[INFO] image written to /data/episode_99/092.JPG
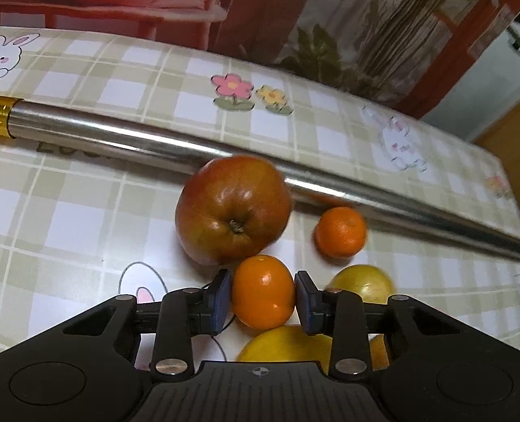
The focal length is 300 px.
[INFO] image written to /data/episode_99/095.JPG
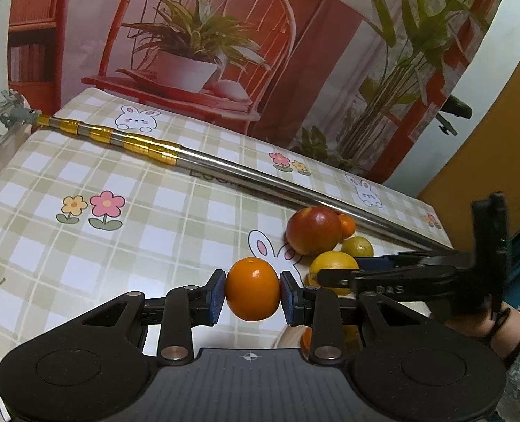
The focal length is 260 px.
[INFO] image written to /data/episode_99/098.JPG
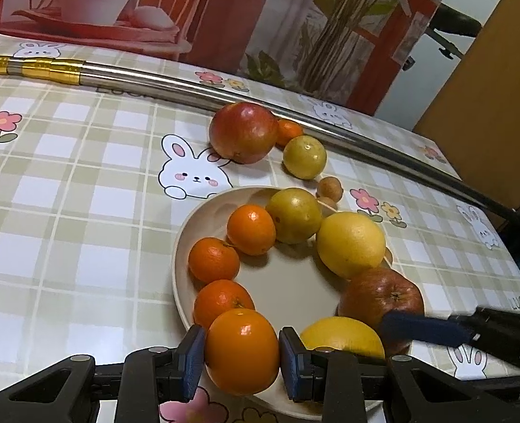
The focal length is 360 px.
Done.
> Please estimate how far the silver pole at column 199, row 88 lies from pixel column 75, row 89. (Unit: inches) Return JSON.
{"result_in": 5.8}
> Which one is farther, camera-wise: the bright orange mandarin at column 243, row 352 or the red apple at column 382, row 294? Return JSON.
{"result": "red apple"}
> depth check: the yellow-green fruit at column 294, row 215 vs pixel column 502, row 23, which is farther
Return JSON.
{"result": "pixel column 502, row 23"}
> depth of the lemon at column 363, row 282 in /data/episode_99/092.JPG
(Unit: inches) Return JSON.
{"result_in": 6.9}
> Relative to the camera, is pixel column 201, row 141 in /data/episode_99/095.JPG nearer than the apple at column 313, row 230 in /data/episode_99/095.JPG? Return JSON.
{"result": false}
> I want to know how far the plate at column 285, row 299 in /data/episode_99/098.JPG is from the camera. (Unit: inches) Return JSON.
{"result_in": 10.3}
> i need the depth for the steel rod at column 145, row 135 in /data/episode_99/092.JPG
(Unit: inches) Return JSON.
{"result_in": 7.2}
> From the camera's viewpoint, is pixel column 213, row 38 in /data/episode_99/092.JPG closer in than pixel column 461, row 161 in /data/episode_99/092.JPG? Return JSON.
{"result": false}
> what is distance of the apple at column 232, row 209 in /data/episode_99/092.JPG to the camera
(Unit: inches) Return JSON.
{"result_in": 5.7}
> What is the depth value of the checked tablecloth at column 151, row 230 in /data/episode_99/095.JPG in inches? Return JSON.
{"result_in": 10.2}
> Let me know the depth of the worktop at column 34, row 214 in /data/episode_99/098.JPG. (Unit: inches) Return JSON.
{"result_in": 8.9}
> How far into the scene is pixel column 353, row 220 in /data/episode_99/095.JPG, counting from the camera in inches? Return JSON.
{"result_in": 14.6}
